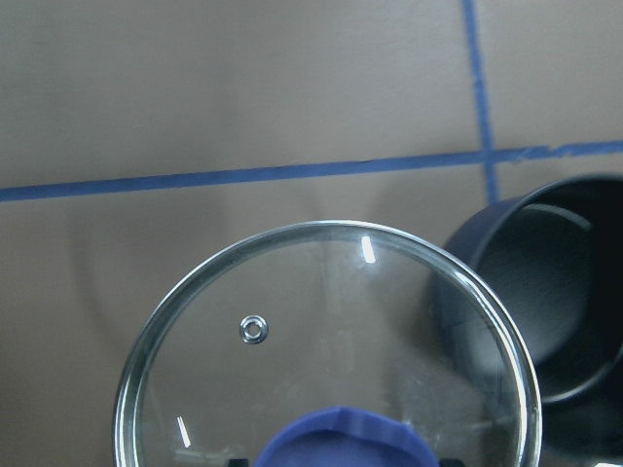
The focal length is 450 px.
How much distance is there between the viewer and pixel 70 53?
0.336 metres

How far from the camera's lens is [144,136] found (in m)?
0.337

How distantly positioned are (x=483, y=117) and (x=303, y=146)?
13.9 cm

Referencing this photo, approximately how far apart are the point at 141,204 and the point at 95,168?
4.3 cm

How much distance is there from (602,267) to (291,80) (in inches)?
10.73

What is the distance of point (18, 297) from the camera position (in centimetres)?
33.3

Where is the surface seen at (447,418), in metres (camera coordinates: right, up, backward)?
(0.070, -0.094, -0.233)

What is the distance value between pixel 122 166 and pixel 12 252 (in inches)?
4.03

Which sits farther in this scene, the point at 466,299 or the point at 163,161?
the point at 163,161

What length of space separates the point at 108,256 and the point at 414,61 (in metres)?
0.272

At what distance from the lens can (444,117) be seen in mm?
345

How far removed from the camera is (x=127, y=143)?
0.337m

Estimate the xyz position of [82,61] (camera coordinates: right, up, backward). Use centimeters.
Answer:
(-17.1, 13.0, -33.6)

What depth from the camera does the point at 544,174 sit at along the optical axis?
347 mm

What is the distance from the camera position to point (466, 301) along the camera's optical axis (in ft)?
0.694

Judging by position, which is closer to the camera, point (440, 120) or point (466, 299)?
point (466, 299)

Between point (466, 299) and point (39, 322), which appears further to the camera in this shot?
point (39, 322)

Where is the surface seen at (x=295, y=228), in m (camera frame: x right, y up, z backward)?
(-0.008, 0.004, -0.212)

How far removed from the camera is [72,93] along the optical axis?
336 mm

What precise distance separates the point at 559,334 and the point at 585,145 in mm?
146

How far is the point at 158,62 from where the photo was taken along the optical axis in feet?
1.109
